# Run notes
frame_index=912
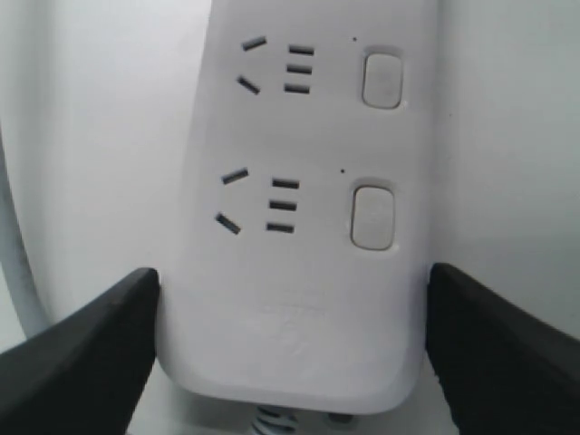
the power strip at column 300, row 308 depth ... 11.5cm
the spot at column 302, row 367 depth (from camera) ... 11.1cm
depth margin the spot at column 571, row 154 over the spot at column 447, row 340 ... 7.9cm
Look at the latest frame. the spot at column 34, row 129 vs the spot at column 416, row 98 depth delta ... 2.5cm
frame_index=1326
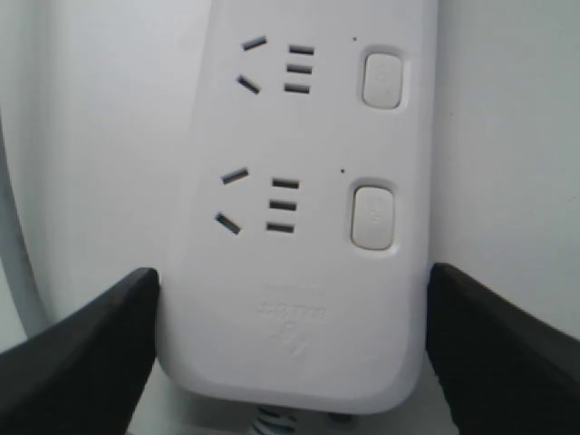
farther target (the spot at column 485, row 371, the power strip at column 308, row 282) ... the power strip at column 308, row 282
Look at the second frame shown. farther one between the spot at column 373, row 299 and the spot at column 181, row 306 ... the spot at column 373, row 299
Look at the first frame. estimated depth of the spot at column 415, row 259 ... 12.0cm
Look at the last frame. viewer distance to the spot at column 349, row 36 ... 13.5cm
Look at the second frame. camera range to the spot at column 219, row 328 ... 11.3cm
